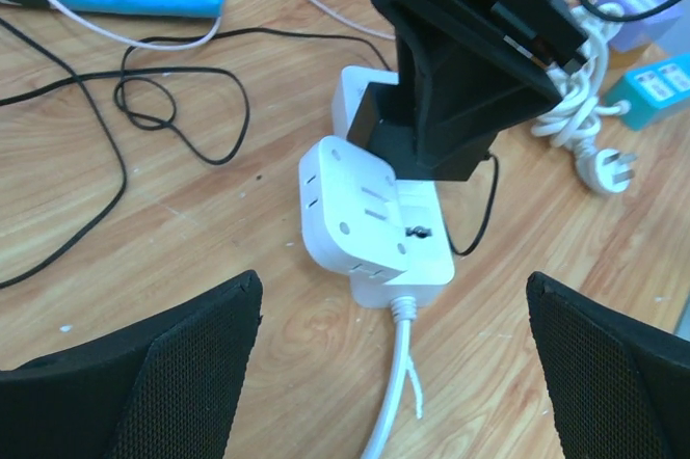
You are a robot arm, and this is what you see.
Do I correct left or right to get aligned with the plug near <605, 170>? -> right
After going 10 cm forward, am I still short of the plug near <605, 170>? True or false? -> true
